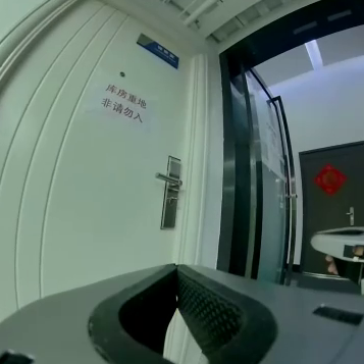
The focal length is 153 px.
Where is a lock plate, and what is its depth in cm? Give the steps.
Position in the image: (170, 192)
Opposite edges: (168, 159), (171, 228)
Size in pixels = sqrt((171 - 168)^2 + (228 - 159)^2) = 69 px
Real size: about 32.7 cm
Depth = focal length * real size / size in pixels = 153 * 32.7 / 69 = 72.5 cm
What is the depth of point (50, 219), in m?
0.402
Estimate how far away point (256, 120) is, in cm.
104.6
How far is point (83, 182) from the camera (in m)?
0.483
